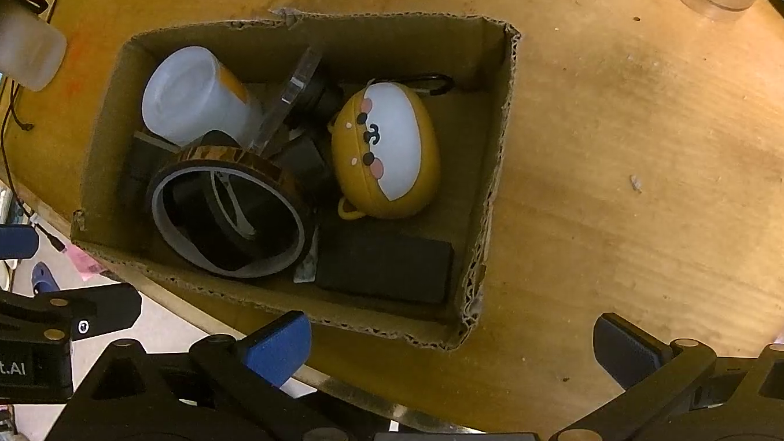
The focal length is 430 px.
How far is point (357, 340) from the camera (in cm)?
22.6
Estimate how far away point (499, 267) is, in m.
0.229
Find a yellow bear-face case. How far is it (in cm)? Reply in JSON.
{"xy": [383, 142], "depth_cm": 19.6}
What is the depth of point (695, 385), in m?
0.072
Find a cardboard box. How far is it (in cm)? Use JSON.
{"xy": [361, 48], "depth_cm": 20.9}
